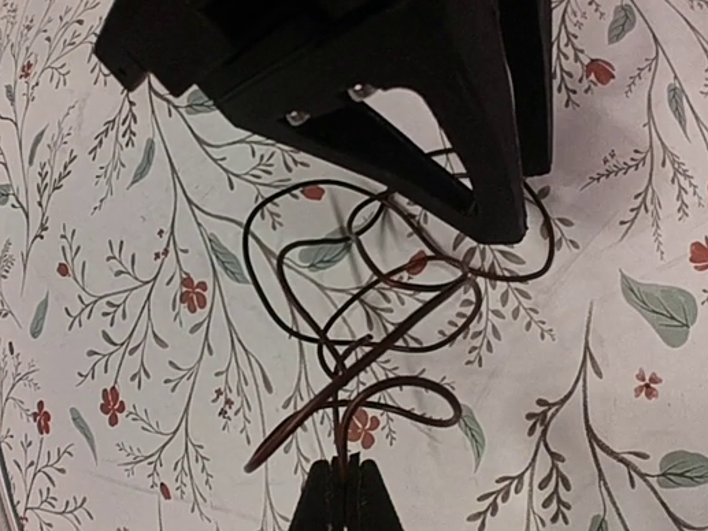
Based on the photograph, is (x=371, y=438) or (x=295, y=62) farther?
(x=371, y=438)

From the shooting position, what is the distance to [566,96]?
0.504 feet

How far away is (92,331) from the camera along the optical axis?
205 mm

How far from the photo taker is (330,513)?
0.07 meters

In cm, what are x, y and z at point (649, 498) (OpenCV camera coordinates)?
(10.5, 8.4, 12.9)

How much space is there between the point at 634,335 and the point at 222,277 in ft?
0.52

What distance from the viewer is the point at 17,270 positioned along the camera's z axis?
230 millimetres

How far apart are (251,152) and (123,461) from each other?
0.16 meters

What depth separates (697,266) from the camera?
0.13 m

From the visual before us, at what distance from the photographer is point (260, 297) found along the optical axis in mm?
180

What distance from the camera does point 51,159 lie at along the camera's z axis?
230mm

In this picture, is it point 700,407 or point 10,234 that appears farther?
point 10,234

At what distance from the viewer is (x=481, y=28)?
70mm

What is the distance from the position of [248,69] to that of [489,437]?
0.445 feet

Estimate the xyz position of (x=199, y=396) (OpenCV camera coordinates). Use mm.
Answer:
(-64, 55, 183)

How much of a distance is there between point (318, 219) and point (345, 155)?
0.07m

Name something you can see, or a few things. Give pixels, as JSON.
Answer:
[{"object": "cables", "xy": [364, 285]}]

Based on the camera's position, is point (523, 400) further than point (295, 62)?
Yes
